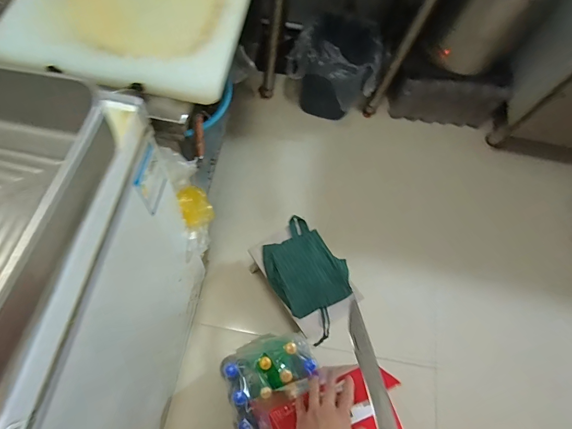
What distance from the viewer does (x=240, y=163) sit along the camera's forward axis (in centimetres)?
137.8

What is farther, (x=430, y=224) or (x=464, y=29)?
(x=430, y=224)

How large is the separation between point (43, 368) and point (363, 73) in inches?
46.23

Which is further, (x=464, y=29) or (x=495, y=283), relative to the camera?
(x=495, y=283)

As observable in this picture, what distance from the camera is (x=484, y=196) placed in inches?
55.01

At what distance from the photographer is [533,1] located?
3.259ft

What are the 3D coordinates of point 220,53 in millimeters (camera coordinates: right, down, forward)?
(-92, -221, 477)

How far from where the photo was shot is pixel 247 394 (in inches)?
31.97

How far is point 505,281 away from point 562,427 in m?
0.57

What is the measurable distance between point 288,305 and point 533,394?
113.1 cm

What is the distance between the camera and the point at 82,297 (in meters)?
0.34

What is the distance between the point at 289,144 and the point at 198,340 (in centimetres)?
82.6

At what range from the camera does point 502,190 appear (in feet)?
4.52

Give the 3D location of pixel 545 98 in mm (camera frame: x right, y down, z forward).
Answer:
(883, -396, 1288)

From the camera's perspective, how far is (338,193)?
1.49 m

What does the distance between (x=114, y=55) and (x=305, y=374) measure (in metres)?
0.78

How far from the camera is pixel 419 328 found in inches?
60.21

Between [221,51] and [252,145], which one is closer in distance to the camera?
[221,51]

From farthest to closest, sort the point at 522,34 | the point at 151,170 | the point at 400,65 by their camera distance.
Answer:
the point at 400,65
the point at 522,34
the point at 151,170

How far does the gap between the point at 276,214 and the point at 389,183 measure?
48.1 centimetres

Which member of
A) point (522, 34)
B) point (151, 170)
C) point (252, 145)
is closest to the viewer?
point (151, 170)

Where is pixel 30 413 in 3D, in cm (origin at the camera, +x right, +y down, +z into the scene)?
(-22.5, 17.5, 28.7)

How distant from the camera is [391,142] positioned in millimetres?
1471
